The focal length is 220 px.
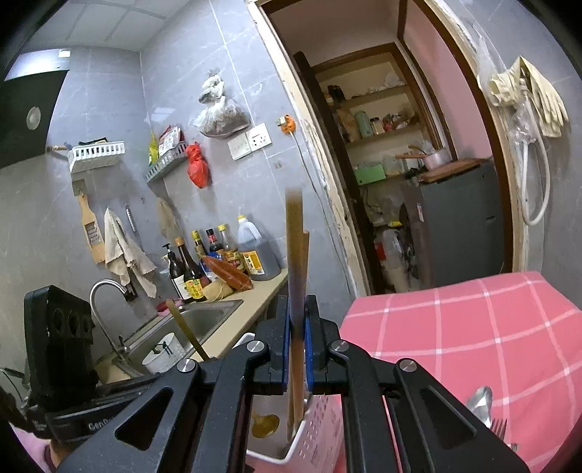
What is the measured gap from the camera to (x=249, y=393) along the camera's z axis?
64mm

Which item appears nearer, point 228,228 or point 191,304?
point 191,304

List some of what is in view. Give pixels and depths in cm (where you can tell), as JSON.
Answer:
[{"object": "fork", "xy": [500, 428]}, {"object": "metal spoon", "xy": [480, 400]}, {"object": "pink checked cloth", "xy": [473, 346]}, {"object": "sink", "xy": [204, 320], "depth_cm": 76.4}, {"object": "brown wooden spoon", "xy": [266, 424]}]

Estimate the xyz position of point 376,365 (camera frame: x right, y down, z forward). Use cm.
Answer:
(3.2, 4.5, 7.1)

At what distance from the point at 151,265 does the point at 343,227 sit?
30.96 inches

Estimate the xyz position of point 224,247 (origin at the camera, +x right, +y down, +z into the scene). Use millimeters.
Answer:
(-287, 5, 927)

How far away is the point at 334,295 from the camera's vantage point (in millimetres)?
857

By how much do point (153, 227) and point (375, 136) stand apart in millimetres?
1821

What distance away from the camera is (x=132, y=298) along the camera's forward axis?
0.716 metres

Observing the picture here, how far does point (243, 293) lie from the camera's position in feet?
2.525

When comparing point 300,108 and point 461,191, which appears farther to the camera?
point 461,191

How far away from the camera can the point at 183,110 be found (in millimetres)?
811

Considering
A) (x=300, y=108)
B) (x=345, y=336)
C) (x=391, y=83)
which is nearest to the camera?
(x=345, y=336)

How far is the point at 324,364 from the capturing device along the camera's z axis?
0.075 metres

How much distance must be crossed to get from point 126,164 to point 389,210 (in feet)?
6.405

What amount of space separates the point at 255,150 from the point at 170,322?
2.408 feet

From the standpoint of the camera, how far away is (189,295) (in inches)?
33.30

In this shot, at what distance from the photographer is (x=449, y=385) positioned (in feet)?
0.651
